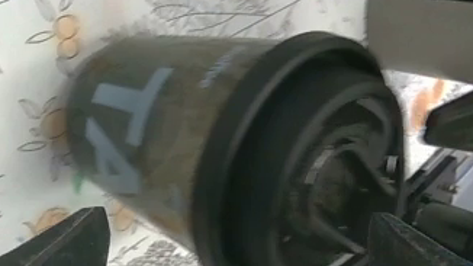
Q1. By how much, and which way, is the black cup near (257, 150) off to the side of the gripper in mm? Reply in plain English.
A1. Measured left/right from the fingertips, the black cup near (257, 150) sits 6 millimeters to the right.

